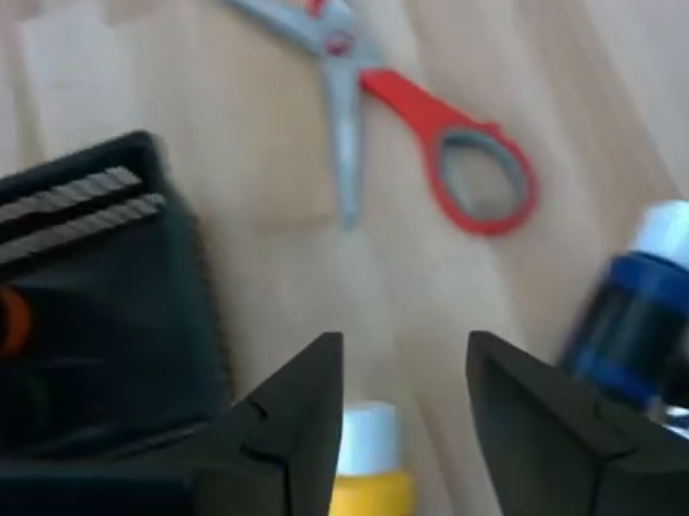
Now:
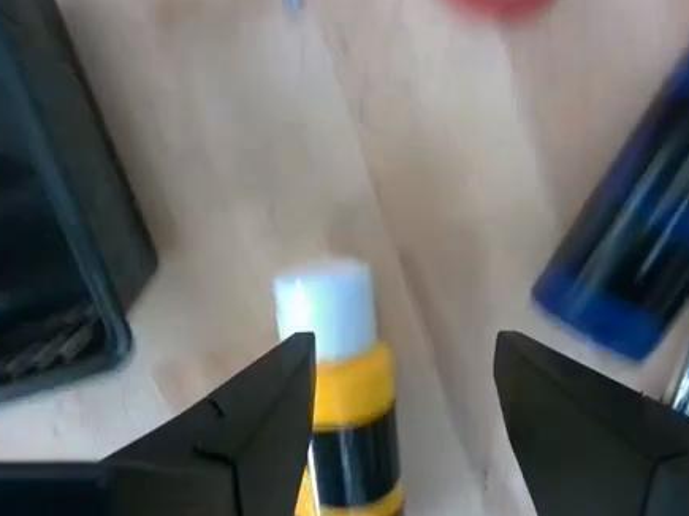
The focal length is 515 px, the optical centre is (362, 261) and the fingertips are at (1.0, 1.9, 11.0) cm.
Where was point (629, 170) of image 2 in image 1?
[579, 337]
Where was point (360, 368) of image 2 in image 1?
[388, 483]
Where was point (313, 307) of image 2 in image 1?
[354, 434]
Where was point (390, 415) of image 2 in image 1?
out of view
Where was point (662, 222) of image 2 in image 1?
[606, 375]
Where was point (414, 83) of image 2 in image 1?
[429, 274]
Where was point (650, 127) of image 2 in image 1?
[593, 307]
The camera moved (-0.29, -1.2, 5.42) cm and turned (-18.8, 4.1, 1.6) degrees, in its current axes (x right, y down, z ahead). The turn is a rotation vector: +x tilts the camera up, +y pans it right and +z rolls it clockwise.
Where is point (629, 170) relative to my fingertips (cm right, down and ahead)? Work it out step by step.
Match in image 1: (579, 337)
Lens distortion: small
Corrected for the turn = (579, 337) rotated by (18.8, -4.1, -1.6) degrees = (538, 161)
Shift in x = 538 - 629 = -91 px
Pixels from centre = 538 - 362 = 176 px
Depth = (focal length · move right - pixels from centre · move ahead) / shift = (515 · (-0.29) - 176 · 5.42) / (-91) = (-149.35 - 953.92) / (-91) = -1103.27 / (-91) = 12.1 cm
Right of the camera = (x - centre x) · depth / focal length = (629 - 362) · 12.1 / 515 = 6.3 cm
Down from the camera = (y - centre y) · depth / focal length = (170 - 261) · 12.1 / 515 = -2.1 cm
From the fingertips = (right, down, depth) - fingertips = (6.3, -2.1, 12.1) - (1.0, 1.9, 11.0) = (5.3, -4.0, 1.1) cm
Between the fingers? no
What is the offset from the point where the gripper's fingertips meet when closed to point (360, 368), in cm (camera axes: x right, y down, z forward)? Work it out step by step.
Match in image 1: (388, 483)
Lens distortion: small
Corrected for the turn = (388, 483) rotated by (18.8, -4.1, -1.6) degrees = (354, 301)
Shift in y = 301 - 368 = -67 px
Pixels from centre = 301 - 261 = 40 px
Depth = (focal length · move down - pixels from centre · move ahead) / shift = (515 · (-1.2) - 40 · 5.42) / (-67) = (-618 - 216.8) / (-67) = -834.8 / (-67) = 12.5 cm
Right of the camera = (x - centre x) · depth / focal length = (360 - 362) · 12.5 / 515 = 0.0 cm
Down from the camera = (y - centre y) · depth / focal length = (368 - 261) · 12.5 / 515 = 2.6 cm
From the fingertips = (right, down, depth) - fingertips = (0.0, 2.6, 12.5) - (1.0, 1.9, 11.0) = (-1.0, 0.7, 1.5) cm
Between the fingers? maybe
